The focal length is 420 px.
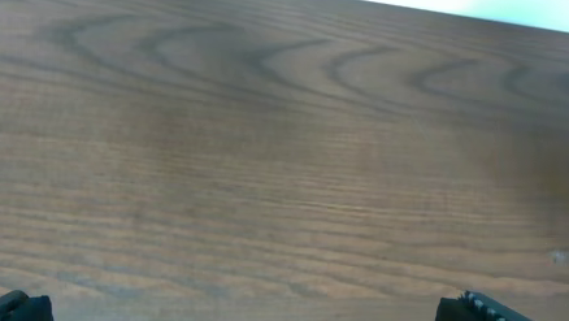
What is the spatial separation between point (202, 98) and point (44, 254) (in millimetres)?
210

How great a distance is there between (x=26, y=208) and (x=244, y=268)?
0.20 metres

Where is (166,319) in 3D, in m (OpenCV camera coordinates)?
(-0.104, 0.140, 0.361)

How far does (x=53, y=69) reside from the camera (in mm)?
398

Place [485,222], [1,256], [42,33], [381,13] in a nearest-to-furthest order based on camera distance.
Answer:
1. [1,256]
2. [42,33]
3. [485,222]
4. [381,13]

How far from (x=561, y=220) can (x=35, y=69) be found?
0.60 metres

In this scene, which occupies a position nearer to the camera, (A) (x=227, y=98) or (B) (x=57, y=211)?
(B) (x=57, y=211)

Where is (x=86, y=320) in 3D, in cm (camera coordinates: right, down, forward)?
(-16.9, 13.6, 34.2)

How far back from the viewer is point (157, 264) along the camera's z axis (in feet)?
1.22

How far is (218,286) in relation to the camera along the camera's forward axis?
1.254 feet

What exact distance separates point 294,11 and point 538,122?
336 millimetres

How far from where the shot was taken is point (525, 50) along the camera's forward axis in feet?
1.93

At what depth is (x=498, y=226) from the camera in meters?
0.49

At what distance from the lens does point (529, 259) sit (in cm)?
48.9

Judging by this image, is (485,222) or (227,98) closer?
(227,98)

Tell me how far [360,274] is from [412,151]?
0.15 meters

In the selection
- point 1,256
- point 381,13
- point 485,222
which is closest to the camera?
point 1,256

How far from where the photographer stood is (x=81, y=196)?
37.0 centimetres

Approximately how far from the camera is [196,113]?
42.8cm

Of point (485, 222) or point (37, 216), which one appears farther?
point (485, 222)

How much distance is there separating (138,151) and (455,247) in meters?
0.35

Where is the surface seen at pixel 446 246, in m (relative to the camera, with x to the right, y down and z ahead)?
(0.171, 0.092, 0.463)

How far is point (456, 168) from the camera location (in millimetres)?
498
